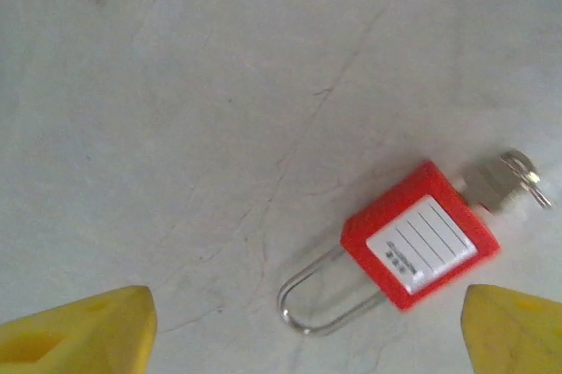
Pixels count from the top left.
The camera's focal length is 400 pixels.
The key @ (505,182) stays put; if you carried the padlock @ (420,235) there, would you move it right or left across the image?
Right.

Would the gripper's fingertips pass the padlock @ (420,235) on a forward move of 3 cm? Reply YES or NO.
NO.

